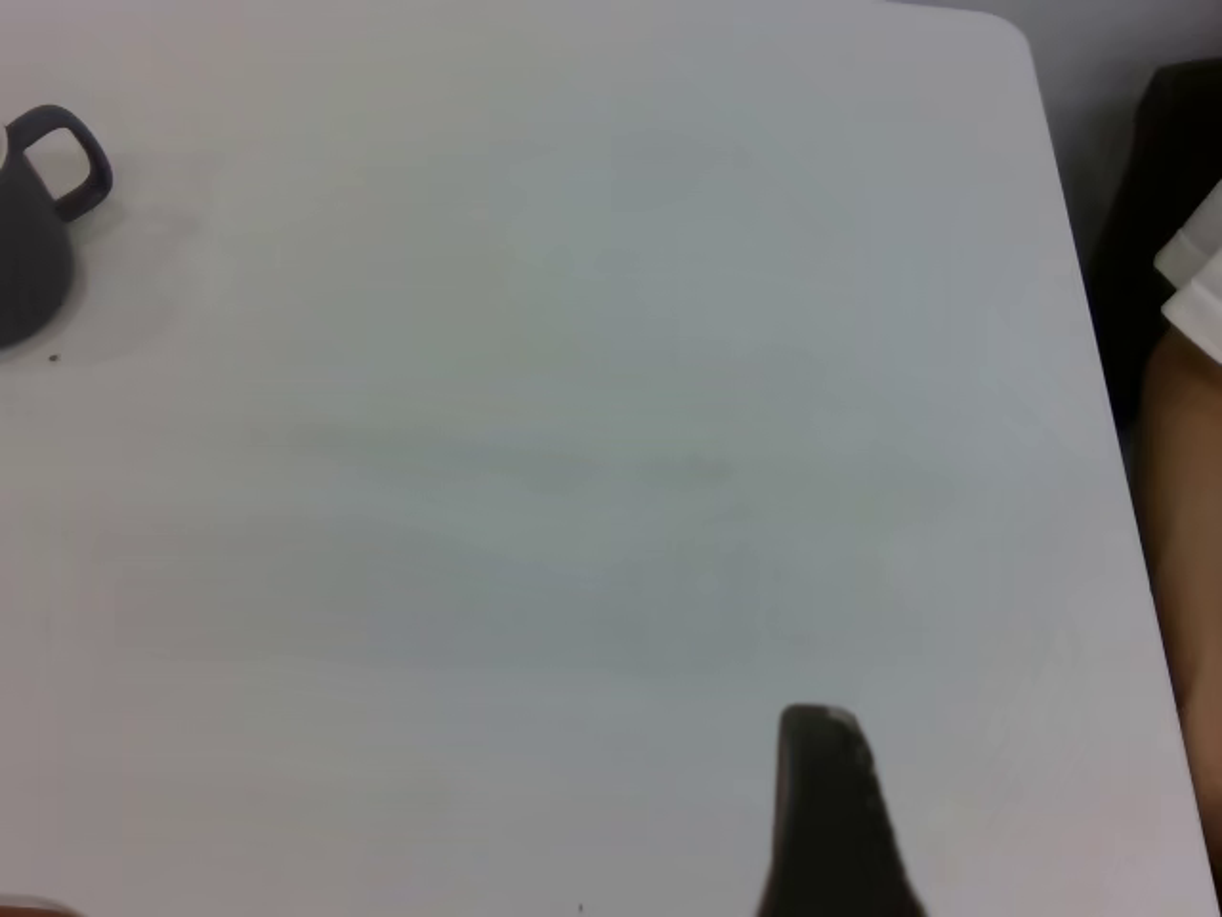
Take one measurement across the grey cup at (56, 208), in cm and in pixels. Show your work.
Real span ≈ 9.6 cm
Edges: (56, 106), (56, 314)
Span in the image = 314 - 106 = 208 px
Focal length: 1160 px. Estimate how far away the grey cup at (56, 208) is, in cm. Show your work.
Distance = focal length × real span / span in the image = 1160 × 9.6 / 208 = 53.5 cm
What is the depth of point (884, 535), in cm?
52.9
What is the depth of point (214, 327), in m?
0.56
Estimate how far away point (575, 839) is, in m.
0.45
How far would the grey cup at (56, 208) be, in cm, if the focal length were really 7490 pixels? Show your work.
Distance = focal length × real span / span in the image = 7490 × 9.6 / 208 = 345.7 cm
